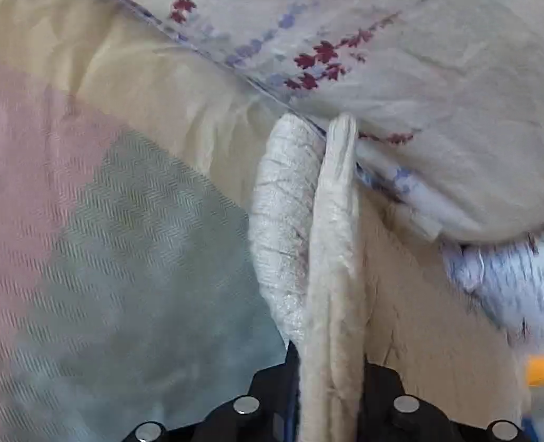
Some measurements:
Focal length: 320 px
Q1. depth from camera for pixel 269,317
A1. 14.4 cm

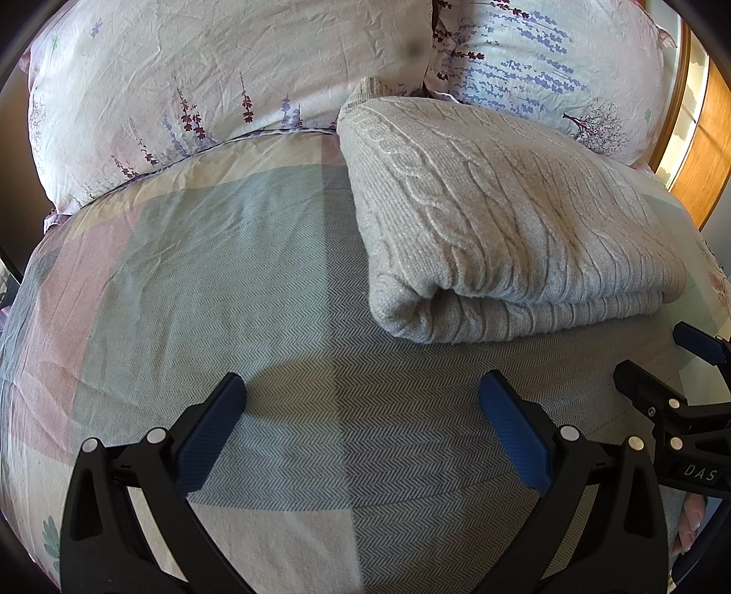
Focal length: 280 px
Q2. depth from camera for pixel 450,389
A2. 12.0 cm

